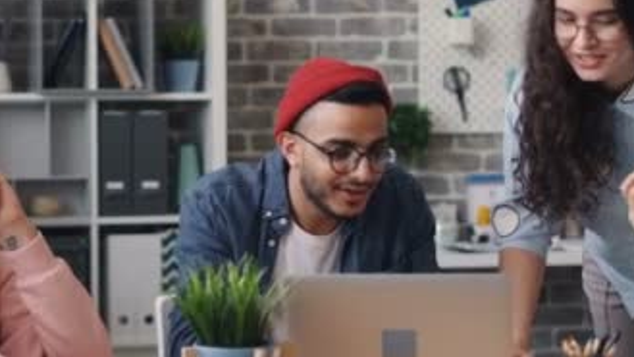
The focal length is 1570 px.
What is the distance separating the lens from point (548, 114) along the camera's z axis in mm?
3187

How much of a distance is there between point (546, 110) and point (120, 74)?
7.38 feet

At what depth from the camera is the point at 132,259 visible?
5097 mm

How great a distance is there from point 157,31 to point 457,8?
44.0 inches

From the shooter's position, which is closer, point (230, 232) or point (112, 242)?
point (230, 232)

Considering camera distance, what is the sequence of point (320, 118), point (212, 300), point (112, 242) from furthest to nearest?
point (112, 242), point (320, 118), point (212, 300)

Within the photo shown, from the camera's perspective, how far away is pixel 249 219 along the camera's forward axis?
3.02 metres

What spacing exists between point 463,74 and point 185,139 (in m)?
1.06

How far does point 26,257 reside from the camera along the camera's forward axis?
8.54 ft

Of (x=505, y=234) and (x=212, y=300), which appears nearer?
(x=212, y=300)

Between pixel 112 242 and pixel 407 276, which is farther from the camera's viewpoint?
pixel 112 242

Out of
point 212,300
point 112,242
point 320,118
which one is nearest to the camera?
point 212,300

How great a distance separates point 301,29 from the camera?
5613 millimetres

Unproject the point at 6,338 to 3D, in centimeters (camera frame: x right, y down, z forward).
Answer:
(-53, 28, 270)

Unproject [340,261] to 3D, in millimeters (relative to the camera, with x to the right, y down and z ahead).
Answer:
(45, 160, 3051)

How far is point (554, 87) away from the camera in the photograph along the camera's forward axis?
3.18 meters

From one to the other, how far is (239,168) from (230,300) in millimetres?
947

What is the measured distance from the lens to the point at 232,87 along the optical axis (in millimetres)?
5573

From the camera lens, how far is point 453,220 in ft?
18.4

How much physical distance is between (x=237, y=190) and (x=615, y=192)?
30.9 inches

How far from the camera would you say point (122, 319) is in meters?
5.09

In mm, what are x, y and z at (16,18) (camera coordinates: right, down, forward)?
(-1025, -545, 5340)

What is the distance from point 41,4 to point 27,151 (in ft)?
1.65
